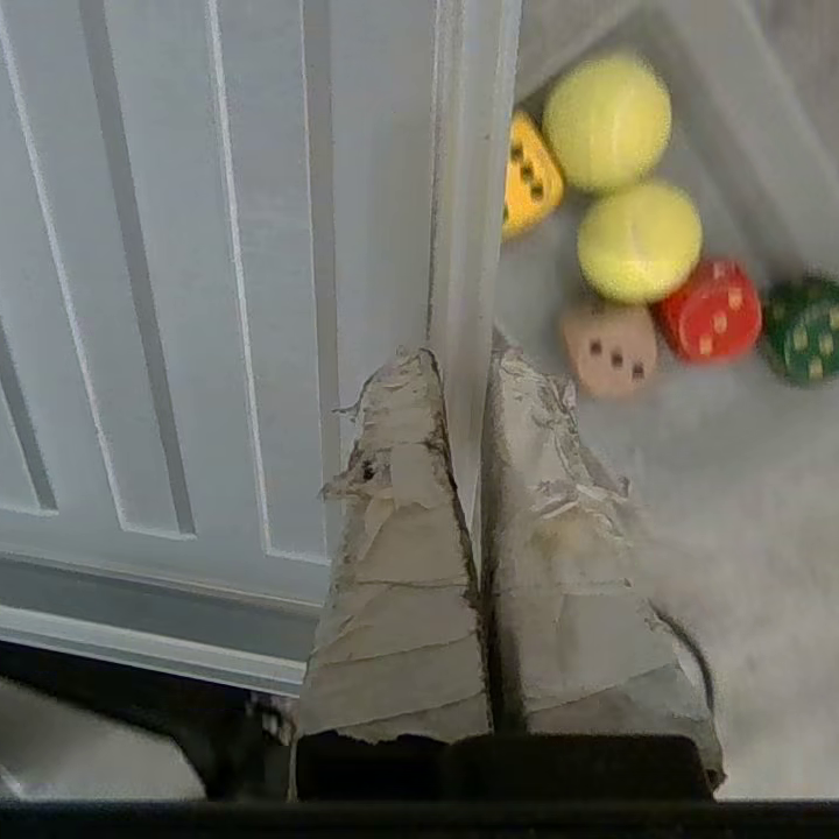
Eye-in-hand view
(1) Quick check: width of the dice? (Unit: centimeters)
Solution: 5 centimeters
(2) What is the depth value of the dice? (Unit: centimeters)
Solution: About 41 centimeters from the camera.
